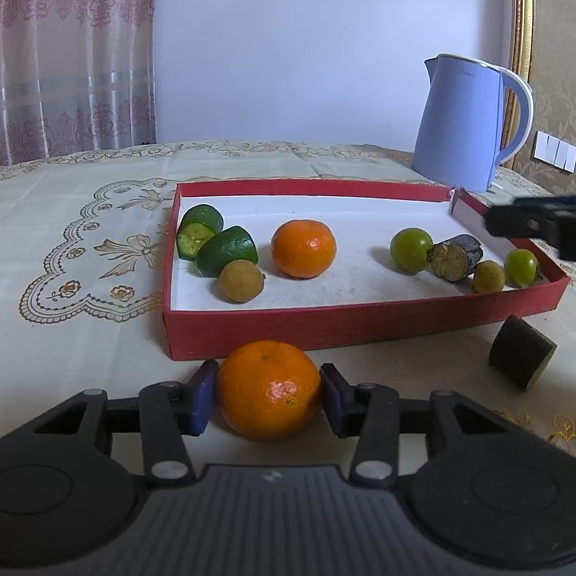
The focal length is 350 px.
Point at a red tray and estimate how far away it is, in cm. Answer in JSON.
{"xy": [328, 324], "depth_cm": 17.5}
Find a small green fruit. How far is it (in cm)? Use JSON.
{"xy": [521, 267], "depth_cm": 24.7}
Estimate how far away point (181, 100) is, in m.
1.133
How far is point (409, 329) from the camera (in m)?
0.192
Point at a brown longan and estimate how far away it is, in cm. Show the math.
Position in the image: (241, 280)
Edges: (222, 293), (259, 269)
Apparent size = √((259 - 222)² + (293 - 269)²) = 44 px
True size ≈ 2.7 cm
Distance from the camera = focal length × true size / apparent size = 350 × 2.7 / 44 = 21.5 cm
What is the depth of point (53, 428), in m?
0.073
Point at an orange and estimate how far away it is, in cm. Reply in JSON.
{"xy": [268, 389], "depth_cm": 12.1}
